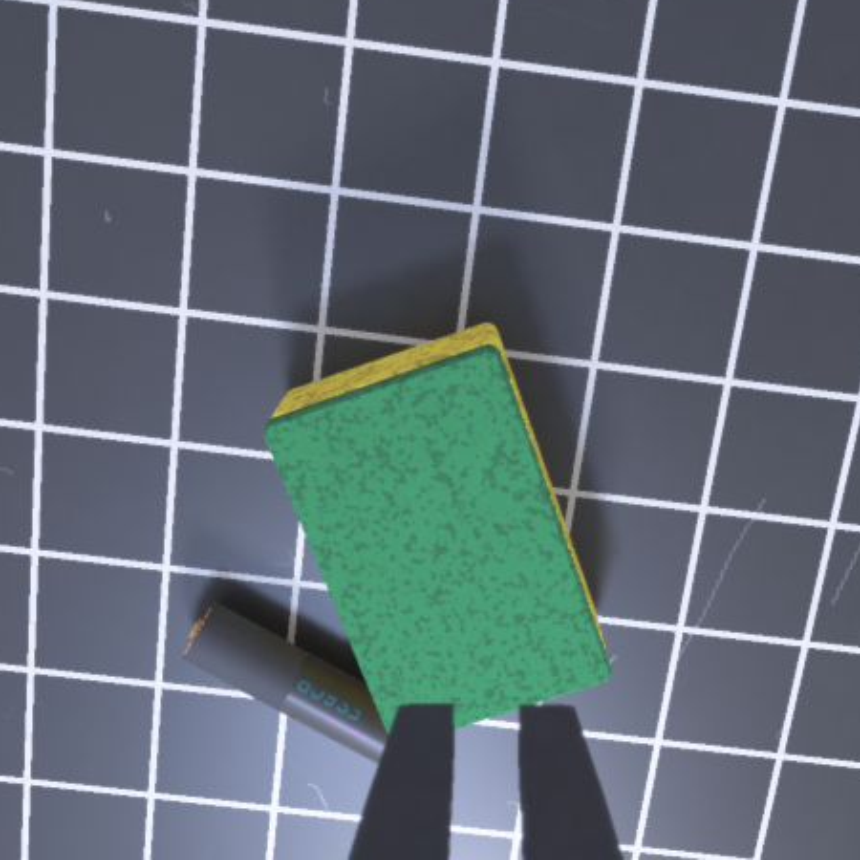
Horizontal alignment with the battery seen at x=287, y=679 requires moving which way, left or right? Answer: Left for the battery seen at x=287, y=679.
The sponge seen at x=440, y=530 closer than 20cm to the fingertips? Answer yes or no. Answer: yes
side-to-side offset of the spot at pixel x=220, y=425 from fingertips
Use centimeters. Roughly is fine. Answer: Close to 8cm to the left.
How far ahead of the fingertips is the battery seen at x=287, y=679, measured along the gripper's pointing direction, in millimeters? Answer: It's 179mm.
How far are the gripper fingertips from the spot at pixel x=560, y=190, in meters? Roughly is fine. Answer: 0.20m, roughly.
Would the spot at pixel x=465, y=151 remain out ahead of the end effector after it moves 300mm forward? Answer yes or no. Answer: no
